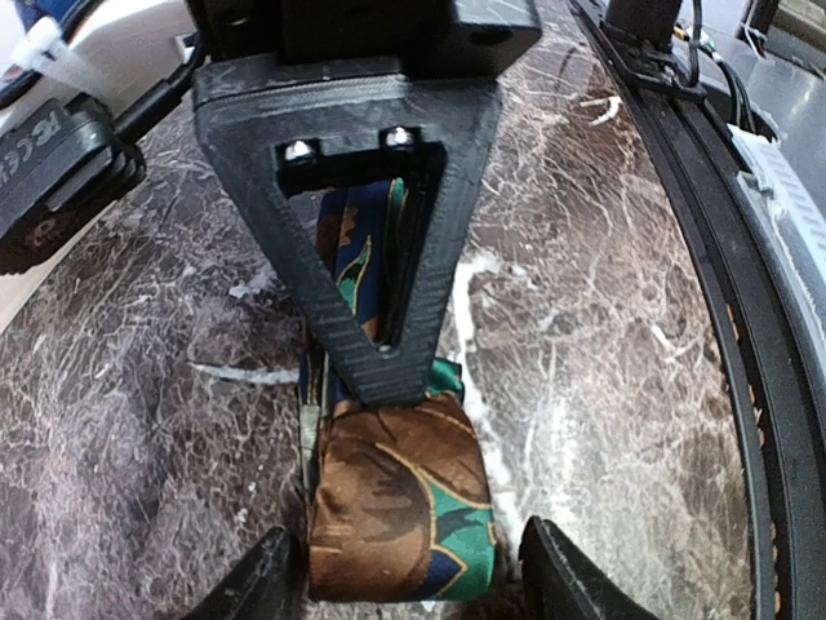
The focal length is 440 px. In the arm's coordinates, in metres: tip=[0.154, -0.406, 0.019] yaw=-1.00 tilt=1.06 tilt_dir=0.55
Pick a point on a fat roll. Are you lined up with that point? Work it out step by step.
Fat roll: at (400, 510)
Spot straight below the gripper: (412, 546)
Offset right in the picture ~ -0.003 m
Offset up in the picture ~ 0.005 m
Picture right, in the arm's axes = (cos(yaw), sin(yaw)) = (cos(-1.00), sin(-1.00)) = (0.540, -0.841)
Picture up, in the arm's axes = (-sin(yaw), cos(yaw)) = (0.841, 0.540)
Move = offset right * picture right + offset up * picture up = -0.003 * (0.540, -0.841) + 0.005 * (0.841, 0.540) = (0.003, 0.005) m
Target = tip + move = (0.154, -0.406) + (0.003, 0.005) = (0.157, -0.401) m
Distance to move = sqrt(0.003**2 + 0.005**2) = 0.006 m
Lined up (within 0.02 m)? 0.006 < 0.02, so yes
